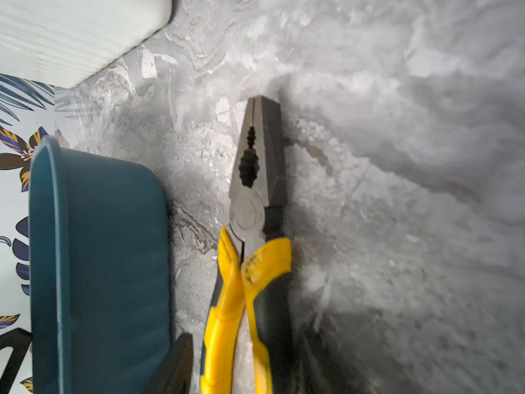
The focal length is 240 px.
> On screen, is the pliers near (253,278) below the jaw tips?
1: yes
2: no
2
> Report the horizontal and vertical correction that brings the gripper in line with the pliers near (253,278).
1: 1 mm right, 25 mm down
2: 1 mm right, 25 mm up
2
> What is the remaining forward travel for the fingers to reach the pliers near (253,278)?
9 mm
